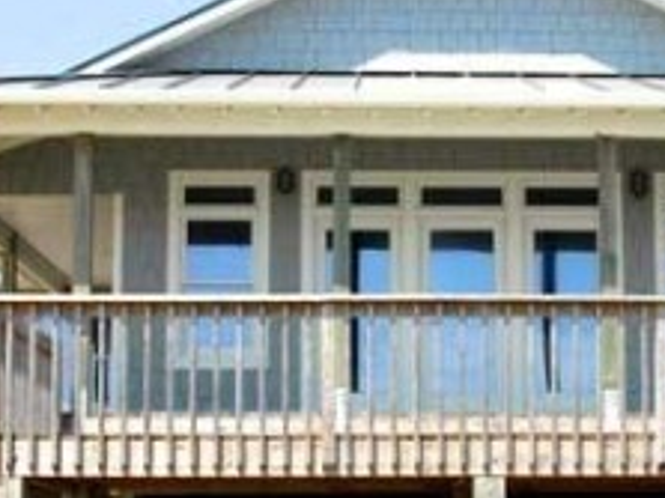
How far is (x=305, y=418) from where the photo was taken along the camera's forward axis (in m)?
12.8

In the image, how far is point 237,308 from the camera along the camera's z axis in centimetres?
1304

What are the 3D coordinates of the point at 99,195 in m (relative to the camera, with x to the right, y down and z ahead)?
(-2.22, -0.50, 16.84)

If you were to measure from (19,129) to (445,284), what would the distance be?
13.9ft

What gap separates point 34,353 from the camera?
1322cm

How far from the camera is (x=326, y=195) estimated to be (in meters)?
16.4

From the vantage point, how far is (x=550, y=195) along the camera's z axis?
16.4m

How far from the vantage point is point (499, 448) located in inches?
499

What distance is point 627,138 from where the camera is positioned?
15.2 metres

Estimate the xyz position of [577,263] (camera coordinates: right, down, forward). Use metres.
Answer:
(2.32, 0.14, 16.32)

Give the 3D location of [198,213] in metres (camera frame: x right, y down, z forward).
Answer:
(-1.26, -0.33, 16.49)

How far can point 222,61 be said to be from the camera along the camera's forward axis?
17721 mm

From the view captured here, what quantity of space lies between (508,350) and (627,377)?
3152mm

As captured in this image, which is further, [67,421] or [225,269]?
[225,269]

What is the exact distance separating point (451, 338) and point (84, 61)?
5783mm

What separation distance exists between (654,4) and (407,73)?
102 inches

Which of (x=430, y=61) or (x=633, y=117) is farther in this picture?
(x=430, y=61)

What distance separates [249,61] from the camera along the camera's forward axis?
17.7 metres

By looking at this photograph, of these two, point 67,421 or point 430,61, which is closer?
point 67,421

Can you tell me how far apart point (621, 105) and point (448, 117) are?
1409 mm

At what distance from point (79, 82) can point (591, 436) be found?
19.4 feet
